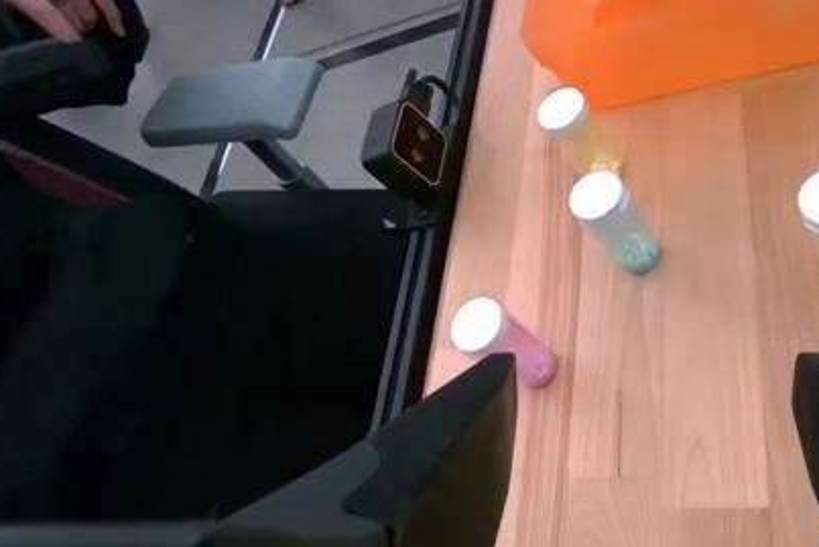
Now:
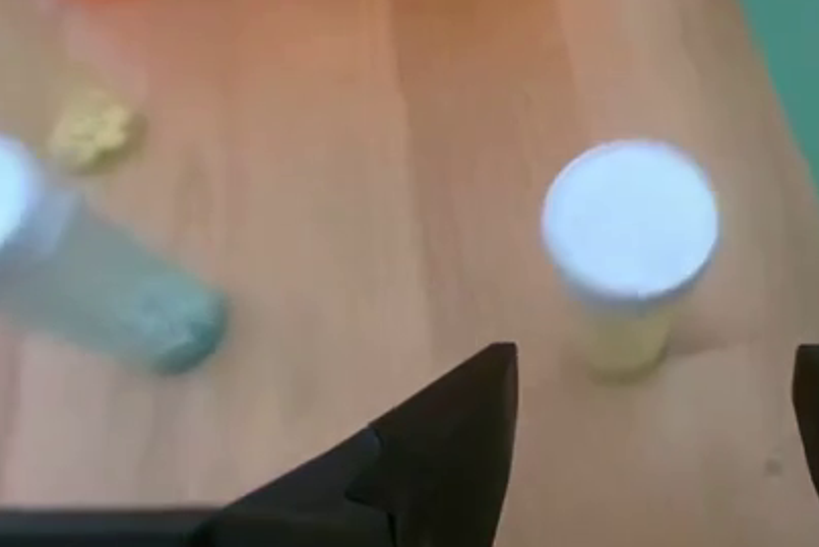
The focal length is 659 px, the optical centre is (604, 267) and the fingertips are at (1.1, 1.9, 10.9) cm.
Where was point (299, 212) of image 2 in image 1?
[694, 206]
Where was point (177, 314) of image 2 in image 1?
[643, 248]
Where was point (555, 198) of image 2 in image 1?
[804, 190]
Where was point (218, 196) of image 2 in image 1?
[658, 198]
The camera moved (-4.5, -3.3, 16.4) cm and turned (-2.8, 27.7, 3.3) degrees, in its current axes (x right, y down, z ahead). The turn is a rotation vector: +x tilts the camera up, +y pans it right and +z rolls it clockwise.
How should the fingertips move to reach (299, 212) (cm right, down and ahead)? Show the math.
Match in image 1: (694, 206)
Lens distortion: small
Without the rotation = (694, 206) rotated by (2.8, -27.7, -3.3) degrees = (360, 173)
Shift in x = 360 - 299 = 61 px
Pixels from centre = 360 - 604 = -244 px
Depth = (focal length × move right - pixels from centre × move ahead) / shift = (659 × (-4.5) - (-244) × 16.4) / 61 = (-2965.5 - (-4001.6)) / 61 = 1036.1 / 61 = 17.0 cm
Right of the camera = (x - centre x) × depth / focal length = (299 - 604) × 17.0 / 659 = -7.9 cm
Down from the camera = (y - centre y) × depth / focal length = (212 - 267) × 17.0 / 659 = -1.4 cm
Offset = (right, down, depth) - fingertips = (-7.9, -1.4, 17.0) - (1.1, 1.9, 10.9) = (-9.0, -3.3, 6.1) cm
Between the fingers? no
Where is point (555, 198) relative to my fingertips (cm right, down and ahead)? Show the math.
Match in image 1: (804, 190)
Lens distortion: small
Without the rotation = (804, 190) rotated by (2.8, -27.7, -3.3) degrees = (473, 157)
Shift in x = 473 - 555 = -82 px
Pixels from centre = 473 - 604 = -131 px
Depth = (focal length × move right - pixels from centre × move ahead) / shift = (659 × (-4.5) - (-131) × 16.4) / (-82) = (-2965.5 - (-2148.4)) / (-82) = -817.1 / (-82) = 10.0 cm
Right of the camera = (x - centre x) × depth / focal length = (555 - 604) × 10.0 / 659 = -0.7 cm
Down from the camera = (y - centre y) × depth / focal length = (198 - 267) × 10.0 / 659 = -1.0 cm
Offset = (right, down, depth) - fingertips = (-0.7, -1.0, 10.0) - (1.1, 1.9, 10.9) = (-1.8, -2.9, -0.9) cm
Between the fingers? no
